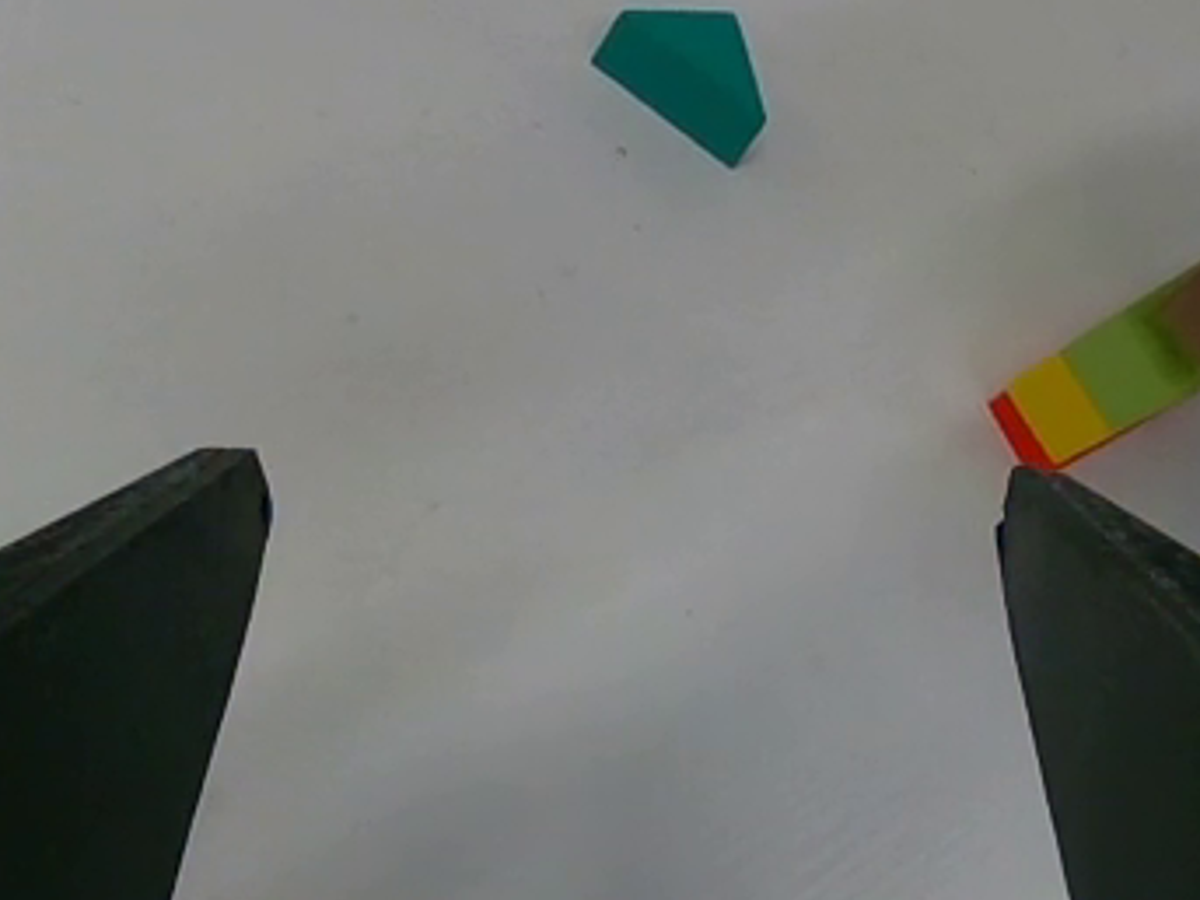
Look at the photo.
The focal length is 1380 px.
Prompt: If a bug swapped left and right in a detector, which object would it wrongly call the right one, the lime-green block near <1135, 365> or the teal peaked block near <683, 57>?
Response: The teal peaked block.

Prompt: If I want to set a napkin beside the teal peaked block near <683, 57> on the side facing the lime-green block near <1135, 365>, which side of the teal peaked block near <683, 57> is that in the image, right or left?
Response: Right.

